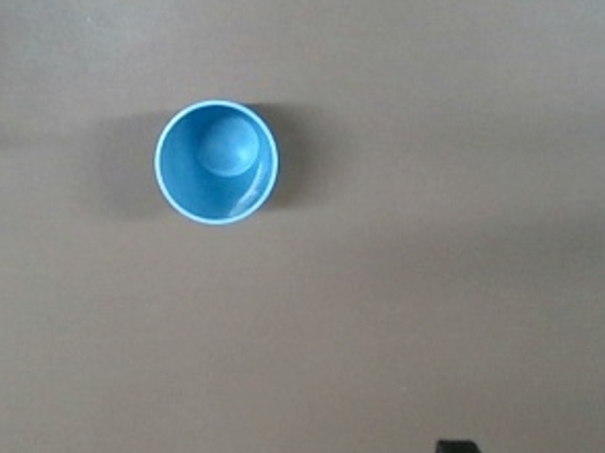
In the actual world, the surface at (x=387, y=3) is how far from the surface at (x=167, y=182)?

approx. 21.1 cm

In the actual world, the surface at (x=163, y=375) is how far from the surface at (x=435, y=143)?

approx. 28.3 cm

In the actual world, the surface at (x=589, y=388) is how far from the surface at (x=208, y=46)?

approx. 40.3 cm

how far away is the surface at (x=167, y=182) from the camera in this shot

approx. 55.3 cm

